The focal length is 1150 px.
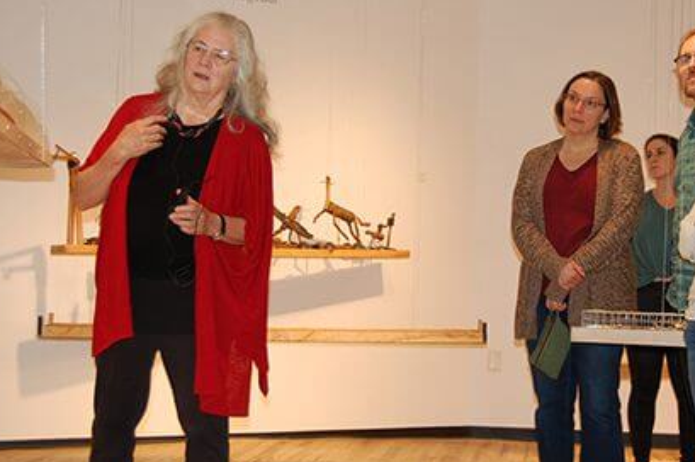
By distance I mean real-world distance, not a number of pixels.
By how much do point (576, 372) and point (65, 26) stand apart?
337cm

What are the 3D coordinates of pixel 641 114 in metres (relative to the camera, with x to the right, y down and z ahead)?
(1.66, -0.66, 6.40)

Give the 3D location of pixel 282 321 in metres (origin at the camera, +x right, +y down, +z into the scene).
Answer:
(-0.35, 0.49, 6.24)

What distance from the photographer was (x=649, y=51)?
6399mm

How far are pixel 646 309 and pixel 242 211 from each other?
2.37 metres

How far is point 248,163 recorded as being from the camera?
301cm

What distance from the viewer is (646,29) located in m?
6.41

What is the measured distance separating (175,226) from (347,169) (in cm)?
346

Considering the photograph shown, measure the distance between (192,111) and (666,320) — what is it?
158cm

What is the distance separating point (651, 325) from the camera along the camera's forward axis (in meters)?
3.45

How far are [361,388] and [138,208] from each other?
3.52 metres

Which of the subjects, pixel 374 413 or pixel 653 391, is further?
pixel 374 413

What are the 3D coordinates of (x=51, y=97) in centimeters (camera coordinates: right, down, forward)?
(-147, -66, 578)

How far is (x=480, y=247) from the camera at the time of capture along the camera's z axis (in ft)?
21.3

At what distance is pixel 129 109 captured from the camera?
9.89ft

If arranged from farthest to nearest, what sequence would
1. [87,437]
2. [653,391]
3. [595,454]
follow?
[87,437] > [653,391] > [595,454]

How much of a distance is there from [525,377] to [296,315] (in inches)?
52.7

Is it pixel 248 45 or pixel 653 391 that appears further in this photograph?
pixel 653 391

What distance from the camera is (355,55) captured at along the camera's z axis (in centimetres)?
639

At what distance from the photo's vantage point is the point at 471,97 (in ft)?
21.5

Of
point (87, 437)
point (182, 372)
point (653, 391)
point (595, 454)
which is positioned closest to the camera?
point (182, 372)

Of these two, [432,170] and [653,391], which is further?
[432,170]

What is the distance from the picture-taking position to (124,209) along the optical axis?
294cm
